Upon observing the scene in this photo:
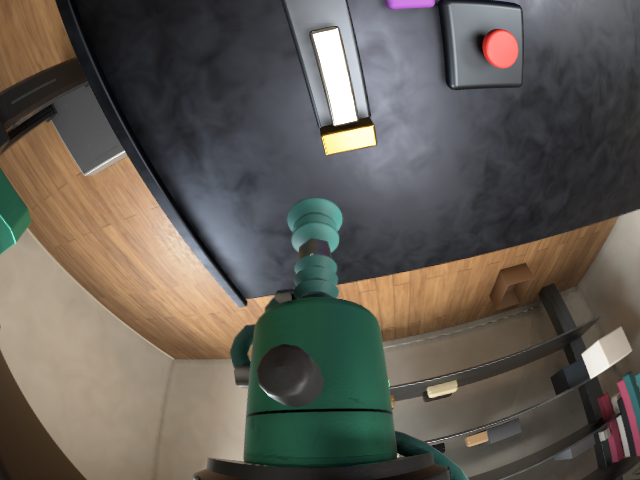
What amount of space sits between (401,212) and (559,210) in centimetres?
45.1

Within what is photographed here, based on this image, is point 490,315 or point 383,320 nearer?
point 383,320

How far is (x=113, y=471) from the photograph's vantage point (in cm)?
159.6

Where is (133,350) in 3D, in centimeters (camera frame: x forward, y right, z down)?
(265.3, -227.8, 134.9)

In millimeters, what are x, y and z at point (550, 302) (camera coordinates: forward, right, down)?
(2237, 2529, 686)

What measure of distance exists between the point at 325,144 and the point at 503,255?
7.254ft

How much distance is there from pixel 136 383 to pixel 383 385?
3.729 metres

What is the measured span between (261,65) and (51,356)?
300.5 cm

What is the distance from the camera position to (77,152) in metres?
0.924

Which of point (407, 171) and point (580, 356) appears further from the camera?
point (580, 356)

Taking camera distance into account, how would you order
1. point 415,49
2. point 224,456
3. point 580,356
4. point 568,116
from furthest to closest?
point 224,456
point 580,356
point 568,116
point 415,49

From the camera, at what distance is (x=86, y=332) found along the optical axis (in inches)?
80.58

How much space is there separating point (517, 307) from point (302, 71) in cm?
348.2

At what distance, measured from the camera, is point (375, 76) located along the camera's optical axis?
335mm

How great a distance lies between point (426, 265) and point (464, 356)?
101.55 inches

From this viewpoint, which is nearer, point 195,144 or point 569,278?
point 195,144

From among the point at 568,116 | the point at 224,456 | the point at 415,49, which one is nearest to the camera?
the point at 415,49

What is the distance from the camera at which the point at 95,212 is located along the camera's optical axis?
1481 millimetres

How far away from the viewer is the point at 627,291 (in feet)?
5.168

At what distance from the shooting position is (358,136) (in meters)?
0.353

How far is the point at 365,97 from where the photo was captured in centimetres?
34.5

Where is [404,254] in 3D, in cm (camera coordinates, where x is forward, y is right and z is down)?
(59.7, 18.8, 3.2)

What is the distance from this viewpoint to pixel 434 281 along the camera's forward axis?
212.7 cm
